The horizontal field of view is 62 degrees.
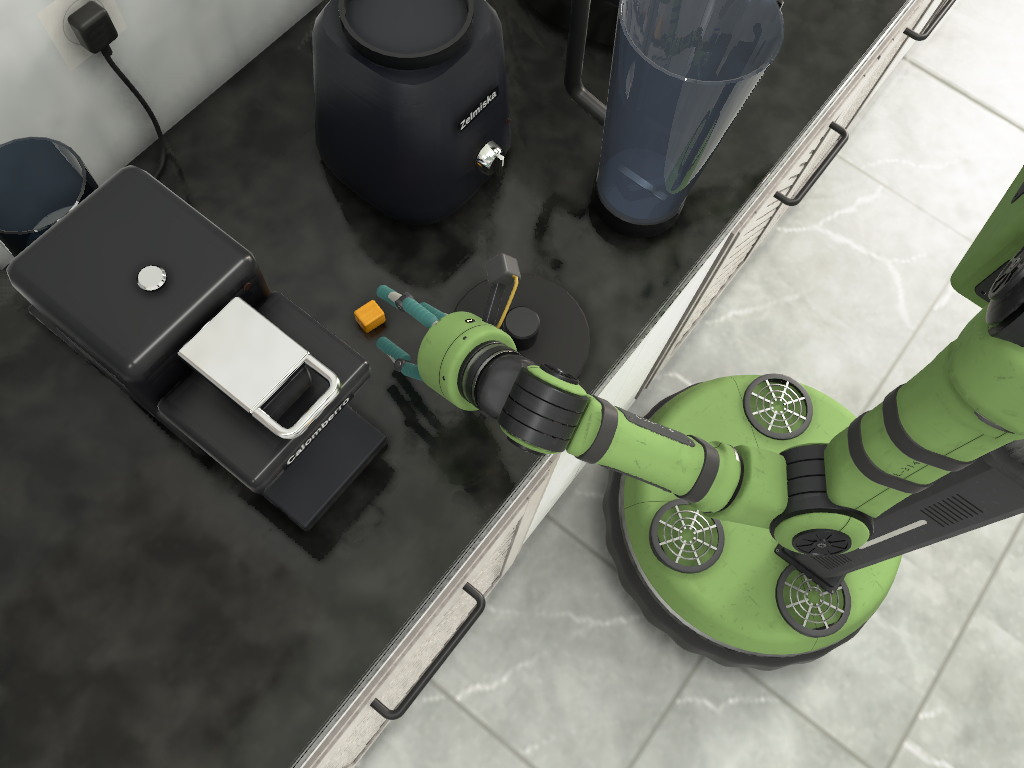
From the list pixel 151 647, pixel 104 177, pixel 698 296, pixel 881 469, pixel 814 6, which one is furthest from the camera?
pixel 698 296

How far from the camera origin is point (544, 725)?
1.635 metres

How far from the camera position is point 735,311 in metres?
1.989

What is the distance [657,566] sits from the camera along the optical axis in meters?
1.540

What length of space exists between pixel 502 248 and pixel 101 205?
1.486 ft

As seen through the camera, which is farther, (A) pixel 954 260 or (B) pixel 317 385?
(A) pixel 954 260

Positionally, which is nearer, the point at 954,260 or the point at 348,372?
the point at 348,372

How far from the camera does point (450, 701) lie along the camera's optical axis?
64.53 inches

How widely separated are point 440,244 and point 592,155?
23.5 cm

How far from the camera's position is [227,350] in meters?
0.685

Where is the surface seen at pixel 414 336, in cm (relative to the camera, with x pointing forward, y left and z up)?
(97.5, 11.3, 5.5)

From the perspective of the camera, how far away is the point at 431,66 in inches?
33.38

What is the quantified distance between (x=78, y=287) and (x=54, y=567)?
0.327 m

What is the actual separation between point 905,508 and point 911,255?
113.5 centimetres

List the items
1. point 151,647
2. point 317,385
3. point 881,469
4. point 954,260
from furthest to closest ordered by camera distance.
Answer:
point 954,260 → point 151,647 → point 317,385 → point 881,469

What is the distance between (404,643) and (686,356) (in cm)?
117.4

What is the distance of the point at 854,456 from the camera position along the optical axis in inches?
27.44

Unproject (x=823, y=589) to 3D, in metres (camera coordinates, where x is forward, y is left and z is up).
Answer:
(1.523, -0.562, -0.371)

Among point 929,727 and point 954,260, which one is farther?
point 954,260

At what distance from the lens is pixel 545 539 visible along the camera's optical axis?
1765mm

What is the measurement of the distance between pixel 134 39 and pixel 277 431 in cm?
54.0

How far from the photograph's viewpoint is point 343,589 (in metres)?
0.868

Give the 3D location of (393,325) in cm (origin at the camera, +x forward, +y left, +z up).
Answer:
(97.8, 13.7, 6.8)
